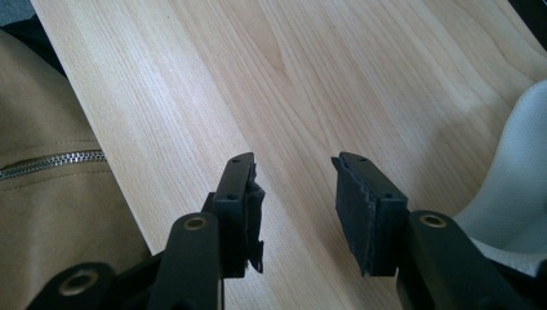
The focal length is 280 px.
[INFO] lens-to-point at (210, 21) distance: 17.5 centimeters.
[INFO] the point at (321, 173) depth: 15.6 centimeters.
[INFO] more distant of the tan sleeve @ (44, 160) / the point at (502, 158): The tan sleeve @ (44, 160).
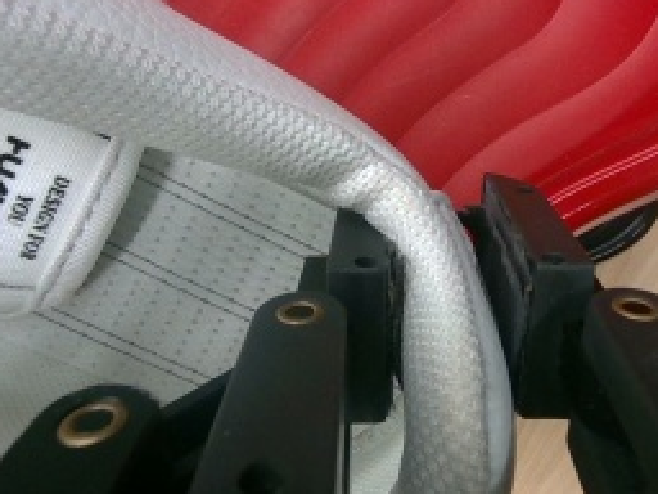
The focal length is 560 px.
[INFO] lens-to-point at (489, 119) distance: 17.0 centimeters.
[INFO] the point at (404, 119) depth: 17.6 centimeters.
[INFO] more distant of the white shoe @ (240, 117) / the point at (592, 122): The point at (592, 122).
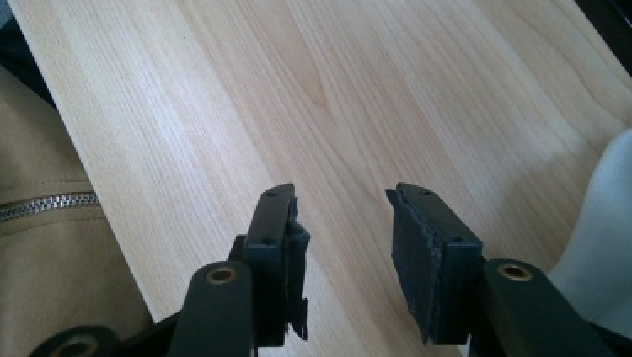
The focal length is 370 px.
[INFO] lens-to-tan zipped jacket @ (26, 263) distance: 17.8 centimeters.
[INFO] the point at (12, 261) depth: 17.7 centimeters.
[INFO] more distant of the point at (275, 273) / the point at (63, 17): The point at (63, 17).
